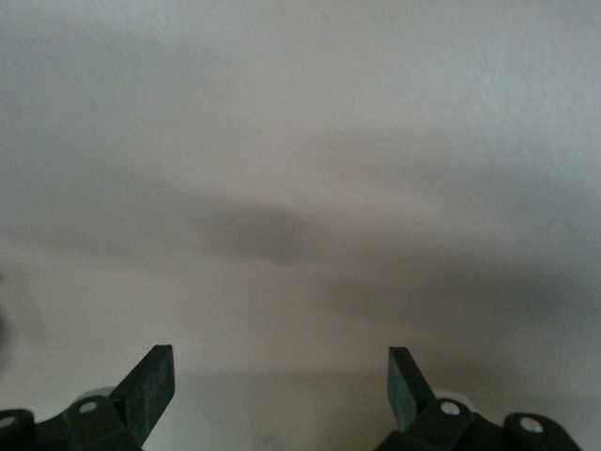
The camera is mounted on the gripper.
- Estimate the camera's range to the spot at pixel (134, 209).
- around 24.7 centimetres
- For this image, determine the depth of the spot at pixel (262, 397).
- around 30.7 centimetres
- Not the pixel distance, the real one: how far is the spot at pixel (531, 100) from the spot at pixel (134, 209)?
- around 25.7 centimetres
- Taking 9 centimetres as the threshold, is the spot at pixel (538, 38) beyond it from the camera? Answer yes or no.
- yes
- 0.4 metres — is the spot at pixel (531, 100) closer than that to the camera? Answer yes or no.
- yes
